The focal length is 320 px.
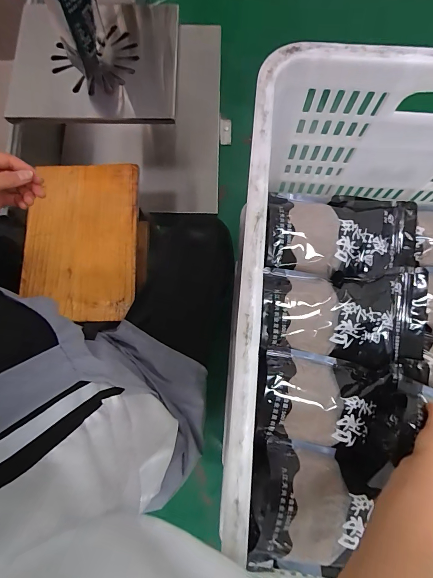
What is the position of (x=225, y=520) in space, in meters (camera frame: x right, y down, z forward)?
(0.007, 0.162, 0.224)

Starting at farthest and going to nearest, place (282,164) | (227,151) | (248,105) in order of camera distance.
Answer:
(248,105) → (227,151) → (282,164)

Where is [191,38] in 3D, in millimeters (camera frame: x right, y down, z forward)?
(-82, -810, 1033)

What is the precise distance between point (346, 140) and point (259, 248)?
269 mm

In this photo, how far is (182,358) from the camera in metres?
0.49

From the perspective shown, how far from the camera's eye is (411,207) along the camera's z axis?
520mm

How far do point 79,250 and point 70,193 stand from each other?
0.397ft

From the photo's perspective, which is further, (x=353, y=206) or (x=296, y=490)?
(x=353, y=206)

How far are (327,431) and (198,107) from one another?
40.16 inches

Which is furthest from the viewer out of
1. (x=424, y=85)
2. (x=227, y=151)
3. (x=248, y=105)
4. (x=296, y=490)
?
(x=248, y=105)

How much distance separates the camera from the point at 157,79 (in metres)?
0.77

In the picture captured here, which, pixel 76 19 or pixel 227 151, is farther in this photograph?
pixel 227 151

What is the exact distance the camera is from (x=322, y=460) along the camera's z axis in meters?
0.42

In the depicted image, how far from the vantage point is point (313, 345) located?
17.86 inches

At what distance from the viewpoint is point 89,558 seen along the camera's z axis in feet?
0.50

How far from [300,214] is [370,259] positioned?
0.446ft

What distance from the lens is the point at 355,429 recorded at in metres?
0.43

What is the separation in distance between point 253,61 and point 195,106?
33.8cm

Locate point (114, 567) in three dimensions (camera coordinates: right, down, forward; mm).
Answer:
(-50, 135, 155)

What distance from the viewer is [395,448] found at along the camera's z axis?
0.43 metres

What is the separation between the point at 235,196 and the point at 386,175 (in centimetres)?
58.6

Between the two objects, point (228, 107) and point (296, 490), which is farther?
point (228, 107)

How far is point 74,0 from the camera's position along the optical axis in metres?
0.45
